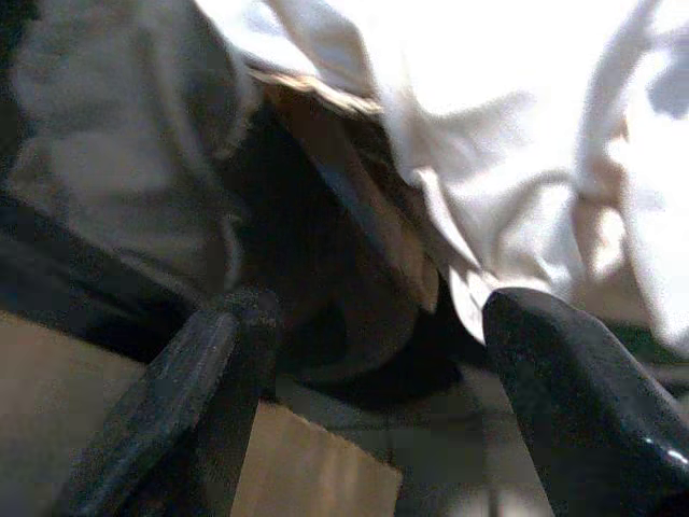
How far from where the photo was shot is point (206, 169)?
16.7cm

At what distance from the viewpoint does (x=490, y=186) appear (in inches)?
5.58

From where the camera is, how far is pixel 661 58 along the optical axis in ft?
0.412

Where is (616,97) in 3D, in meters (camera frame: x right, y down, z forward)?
(0.077, -0.047, 0.126)

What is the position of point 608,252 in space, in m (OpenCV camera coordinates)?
(0.085, -0.002, 0.143)

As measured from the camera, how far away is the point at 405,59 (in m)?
0.141

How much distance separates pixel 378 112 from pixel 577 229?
0.266 ft

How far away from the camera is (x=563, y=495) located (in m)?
0.070

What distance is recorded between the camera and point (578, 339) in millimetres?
69

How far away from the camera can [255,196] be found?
0.622ft

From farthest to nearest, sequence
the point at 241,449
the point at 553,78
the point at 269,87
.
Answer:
the point at 269,87 → the point at 553,78 → the point at 241,449

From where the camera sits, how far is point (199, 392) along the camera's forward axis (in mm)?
62

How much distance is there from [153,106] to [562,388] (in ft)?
0.481

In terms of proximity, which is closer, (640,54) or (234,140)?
(640,54)

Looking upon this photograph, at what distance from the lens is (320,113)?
188 millimetres

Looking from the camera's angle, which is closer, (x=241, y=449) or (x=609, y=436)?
(x=609, y=436)

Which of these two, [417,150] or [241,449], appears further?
[417,150]

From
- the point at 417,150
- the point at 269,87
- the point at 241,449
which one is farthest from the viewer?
the point at 269,87

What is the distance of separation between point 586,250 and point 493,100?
6.1cm

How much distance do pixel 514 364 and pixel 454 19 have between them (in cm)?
10.6

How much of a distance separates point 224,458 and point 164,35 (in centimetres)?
13.2

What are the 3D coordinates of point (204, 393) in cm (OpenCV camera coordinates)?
(-2.1, 1.9, 6.2)

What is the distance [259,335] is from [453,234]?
0.103m
